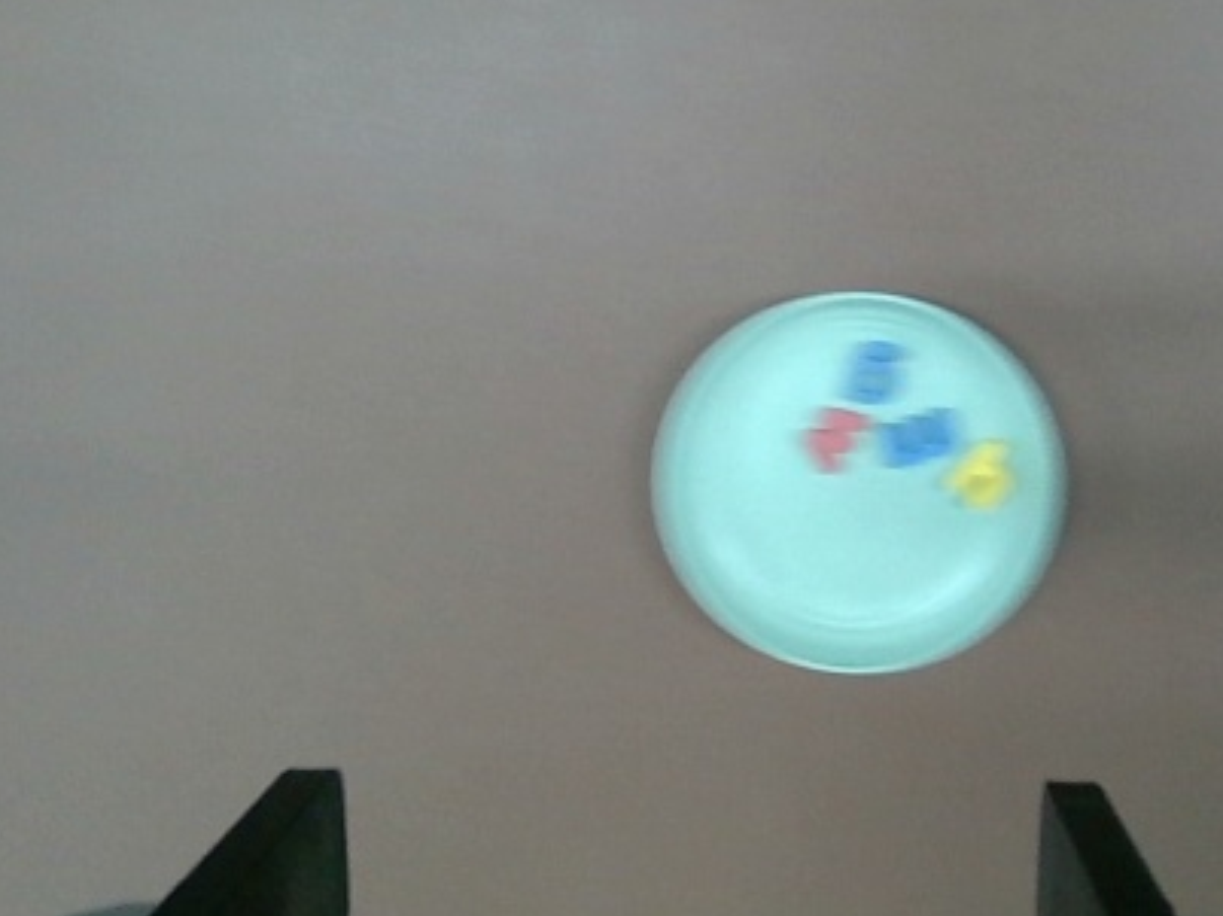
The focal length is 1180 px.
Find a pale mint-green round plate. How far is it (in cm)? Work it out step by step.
Pixel: (859, 458)
Edge pixels: (652, 482), (1063, 482)
Span in the image = 1063 - 652 = 411 px
Physical span ≈ 20.9 cm
Distance from the camera = focal length · physical span / span in the image = 1180 · 20.9 / 411 = 60.0 cm
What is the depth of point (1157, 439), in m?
0.61
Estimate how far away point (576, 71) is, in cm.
59.4
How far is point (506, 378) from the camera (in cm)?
62.4
